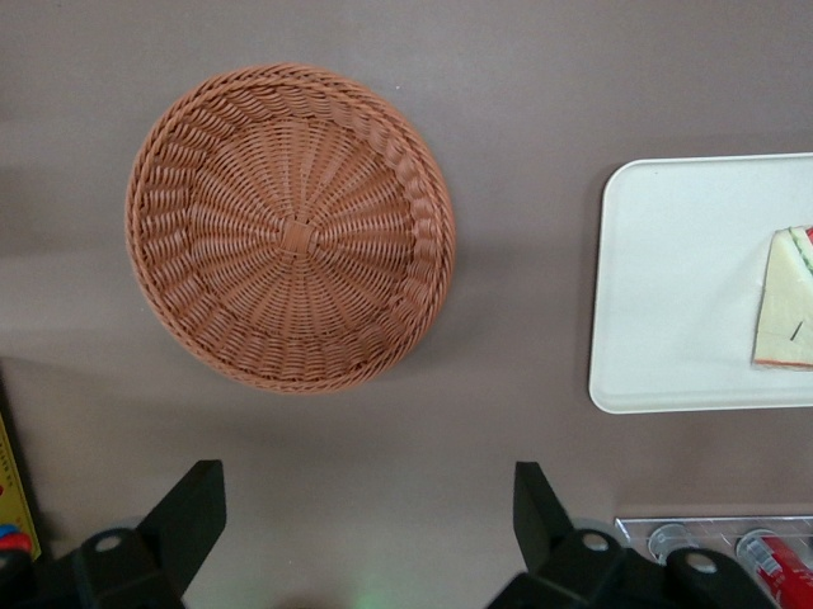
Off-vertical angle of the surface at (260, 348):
33 degrees
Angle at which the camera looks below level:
73 degrees
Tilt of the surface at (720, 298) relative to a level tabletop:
0 degrees
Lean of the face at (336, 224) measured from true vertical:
84 degrees
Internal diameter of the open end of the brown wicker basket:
274 millimetres
